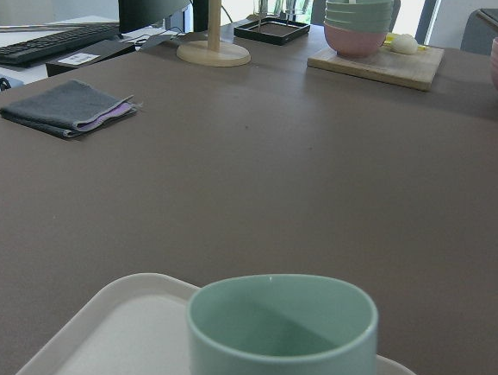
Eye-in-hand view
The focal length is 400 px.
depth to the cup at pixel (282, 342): 0.167 metres.
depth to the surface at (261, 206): 0.383 metres.
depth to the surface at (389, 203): 0.404 metres.
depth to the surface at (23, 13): 1.989 metres.
